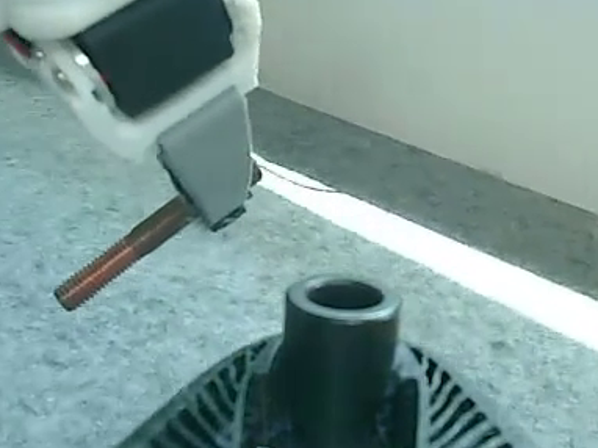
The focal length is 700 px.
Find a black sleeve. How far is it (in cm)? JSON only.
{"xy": [334, 384], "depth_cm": 11.1}
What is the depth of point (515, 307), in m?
0.376
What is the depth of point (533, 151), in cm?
49.1
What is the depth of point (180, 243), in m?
0.380
